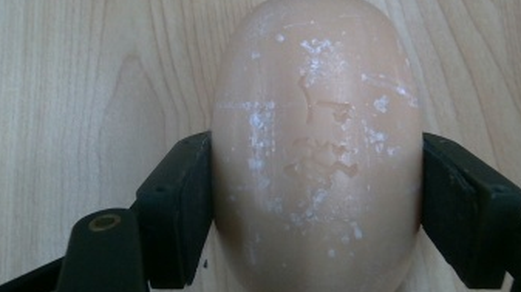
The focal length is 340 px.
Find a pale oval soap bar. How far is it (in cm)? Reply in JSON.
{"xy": [317, 125], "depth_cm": 7.3}
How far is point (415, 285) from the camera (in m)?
0.10
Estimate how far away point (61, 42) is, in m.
0.12
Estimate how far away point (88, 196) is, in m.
0.11
